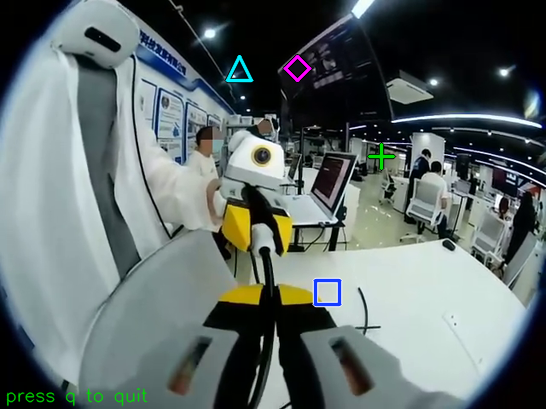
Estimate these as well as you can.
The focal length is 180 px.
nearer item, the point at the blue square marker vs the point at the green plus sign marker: point at the blue square marker
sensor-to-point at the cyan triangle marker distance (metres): 2.5
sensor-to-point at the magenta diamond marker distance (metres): 0.6
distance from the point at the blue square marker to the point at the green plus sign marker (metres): 5.8
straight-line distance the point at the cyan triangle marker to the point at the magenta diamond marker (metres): 2.7
